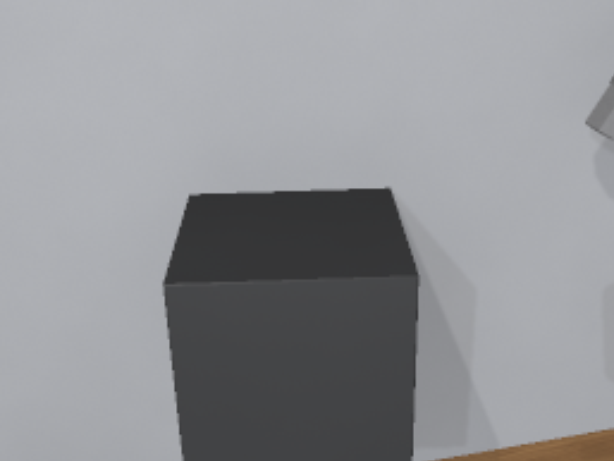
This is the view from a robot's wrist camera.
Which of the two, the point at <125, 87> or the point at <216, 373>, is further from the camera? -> The point at <125, 87>.
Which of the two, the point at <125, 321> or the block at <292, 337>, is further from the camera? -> The point at <125, 321>.
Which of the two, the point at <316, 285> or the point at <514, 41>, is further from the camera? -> The point at <514, 41>.
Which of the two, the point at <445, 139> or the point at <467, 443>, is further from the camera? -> The point at <467, 443>.
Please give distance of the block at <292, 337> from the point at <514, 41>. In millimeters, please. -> 85mm.
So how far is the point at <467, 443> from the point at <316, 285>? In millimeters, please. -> 100mm.
